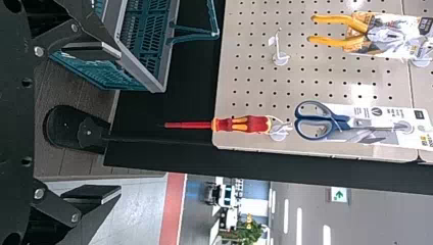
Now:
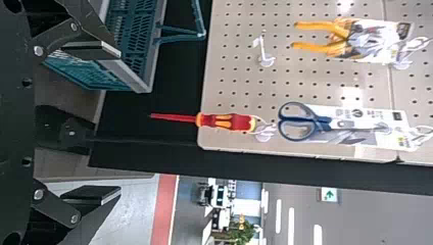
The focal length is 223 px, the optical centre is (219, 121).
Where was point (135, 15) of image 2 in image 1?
[149, 15]
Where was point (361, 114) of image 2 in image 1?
[380, 113]
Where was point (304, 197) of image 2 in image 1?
[313, 197]
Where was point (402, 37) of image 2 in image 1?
[425, 32]
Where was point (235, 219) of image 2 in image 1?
[242, 219]
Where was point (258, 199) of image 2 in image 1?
[266, 199]
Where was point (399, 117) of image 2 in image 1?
[422, 116]
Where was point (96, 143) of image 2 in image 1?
[112, 142]
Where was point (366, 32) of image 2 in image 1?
[386, 26]
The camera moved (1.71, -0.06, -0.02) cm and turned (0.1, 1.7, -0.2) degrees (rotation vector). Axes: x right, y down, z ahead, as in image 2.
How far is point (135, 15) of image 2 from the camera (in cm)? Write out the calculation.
In image 1: (149, 15)
Lens distortion: small
Corrected for the turn = (149, 15) rotated by (-0.1, -1.7, 0.2) degrees = (142, 14)
Parallax in x = 142 − 135 = 7 px, too small to triangulate
Depth by eye ≈ 54.1 cm
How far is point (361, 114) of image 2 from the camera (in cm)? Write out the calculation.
In image 1: (380, 113)
Lens distortion: small
Corrected for the turn = (380, 113) rotated by (-0.1, -1.7, 0.2) degrees = (370, 114)
Parallax in x = 370 − 361 = 9 px, too small to triangulate
Depth by eye ≈ 37.8 cm
